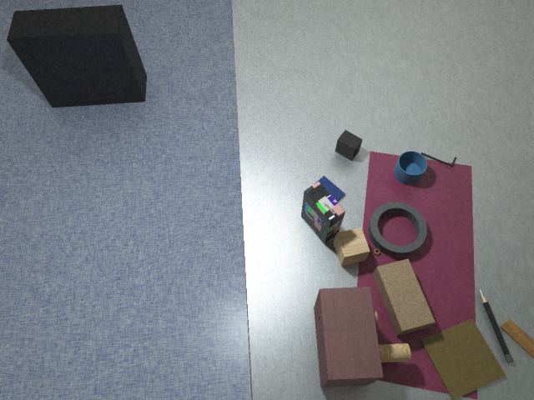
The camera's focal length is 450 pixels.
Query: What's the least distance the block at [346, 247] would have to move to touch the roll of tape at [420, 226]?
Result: About 2.2 cm.
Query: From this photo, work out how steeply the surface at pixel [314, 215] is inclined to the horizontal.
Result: About 90 degrees.
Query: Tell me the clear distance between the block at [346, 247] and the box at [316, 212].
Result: About 0.7 cm.
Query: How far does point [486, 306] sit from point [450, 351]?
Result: About 10.3 cm.
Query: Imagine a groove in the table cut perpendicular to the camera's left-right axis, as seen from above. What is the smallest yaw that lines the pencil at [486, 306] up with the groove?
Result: About 9 degrees.
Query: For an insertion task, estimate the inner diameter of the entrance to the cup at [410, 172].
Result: About 5.2 cm.
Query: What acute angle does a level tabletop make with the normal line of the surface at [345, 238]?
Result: About 90 degrees.
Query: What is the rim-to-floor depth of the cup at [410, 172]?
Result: About 3.4 cm.
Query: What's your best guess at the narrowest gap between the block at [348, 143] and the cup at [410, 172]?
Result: About 7.9 cm.
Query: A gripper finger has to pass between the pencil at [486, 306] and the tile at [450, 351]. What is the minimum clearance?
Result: About 1.3 cm.
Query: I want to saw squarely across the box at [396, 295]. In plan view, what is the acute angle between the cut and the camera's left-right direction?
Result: About 13 degrees.
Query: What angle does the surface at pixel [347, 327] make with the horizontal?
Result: About 0 degrees.
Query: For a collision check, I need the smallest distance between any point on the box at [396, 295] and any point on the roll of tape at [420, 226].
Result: About 1.7 cm.
